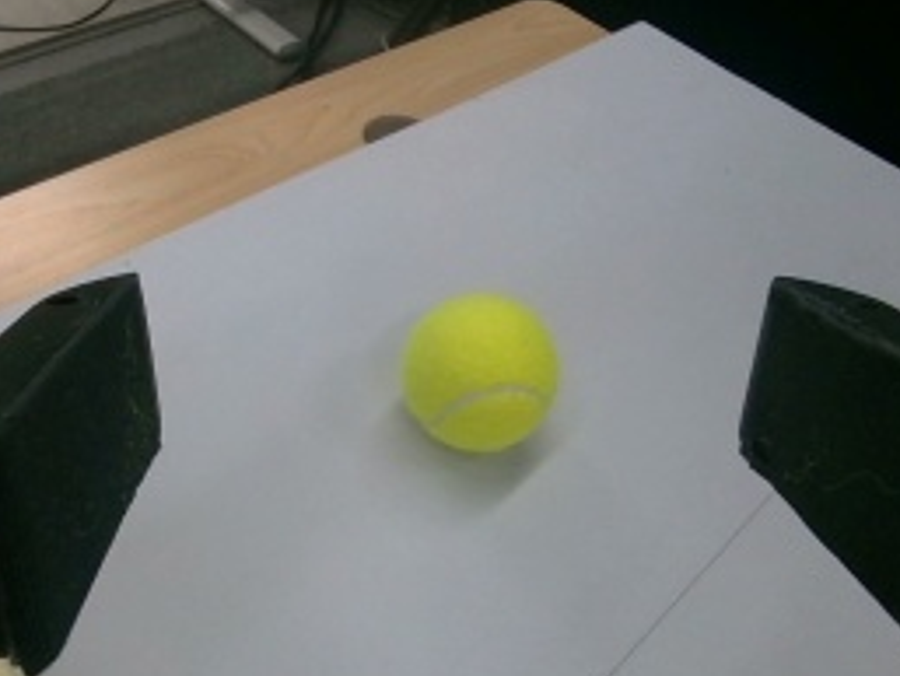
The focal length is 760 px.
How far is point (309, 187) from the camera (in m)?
0.439
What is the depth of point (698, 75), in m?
0.571
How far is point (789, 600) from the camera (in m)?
0.313
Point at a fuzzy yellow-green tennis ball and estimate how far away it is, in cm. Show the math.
Position in the image: (478, 359)
Edge pixels: (481, 295), (481, 450)
Apparent size = 450 - 295 = 155 px
Real size ~ 6.2 cm
Depth = focal length * real size / apparent size = 760 * 6.2 / 155 = 30.4 cm
